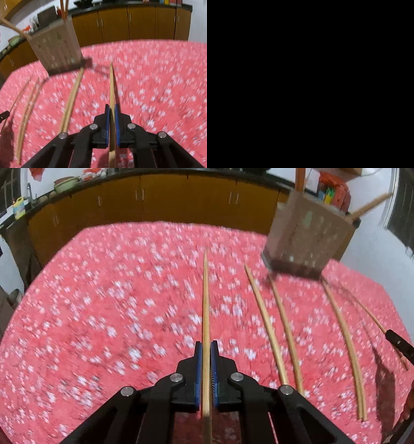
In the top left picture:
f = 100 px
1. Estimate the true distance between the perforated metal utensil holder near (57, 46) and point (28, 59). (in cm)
177.4
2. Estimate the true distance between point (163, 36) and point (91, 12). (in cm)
114.1
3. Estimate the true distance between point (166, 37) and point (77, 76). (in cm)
163.7
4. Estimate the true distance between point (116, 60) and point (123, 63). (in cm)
2.9
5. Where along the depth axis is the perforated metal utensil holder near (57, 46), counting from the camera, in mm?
229
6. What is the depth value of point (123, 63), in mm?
265
